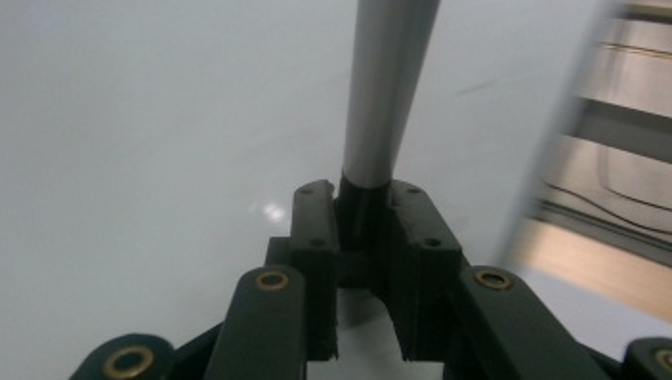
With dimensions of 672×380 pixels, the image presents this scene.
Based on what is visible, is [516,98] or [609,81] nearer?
[516,98]

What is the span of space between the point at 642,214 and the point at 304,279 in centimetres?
193.7

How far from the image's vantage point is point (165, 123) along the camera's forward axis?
0.163 meters

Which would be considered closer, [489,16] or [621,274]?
[489,16]

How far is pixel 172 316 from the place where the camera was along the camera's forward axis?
0.130m

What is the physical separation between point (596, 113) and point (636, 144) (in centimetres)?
16.4

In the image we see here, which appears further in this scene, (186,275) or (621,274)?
(621,274)

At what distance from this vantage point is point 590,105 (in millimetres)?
1465

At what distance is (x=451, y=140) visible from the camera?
0.124 metres

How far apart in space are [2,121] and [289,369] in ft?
0.737

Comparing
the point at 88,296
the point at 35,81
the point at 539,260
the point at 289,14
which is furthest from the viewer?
the point at 539,260

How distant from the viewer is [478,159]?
0.120 m

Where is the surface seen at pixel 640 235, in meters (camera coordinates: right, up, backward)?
(1.079, -0.163, -1.503)

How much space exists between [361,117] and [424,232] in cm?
2.5

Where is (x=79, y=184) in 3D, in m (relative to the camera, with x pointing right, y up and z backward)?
(-0.106, 0.002, -0.166)

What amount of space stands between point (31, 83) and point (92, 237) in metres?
0.107

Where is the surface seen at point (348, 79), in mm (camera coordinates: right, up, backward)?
(4, 38, -144)

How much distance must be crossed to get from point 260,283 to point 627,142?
1726 millimetres

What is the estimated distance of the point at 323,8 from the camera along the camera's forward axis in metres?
0.159

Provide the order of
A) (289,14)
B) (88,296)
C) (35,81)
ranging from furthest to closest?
(35,81)
(289,14)
(88,296)

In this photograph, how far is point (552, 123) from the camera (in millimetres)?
118

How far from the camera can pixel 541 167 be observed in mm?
116

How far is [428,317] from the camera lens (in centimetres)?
7.6
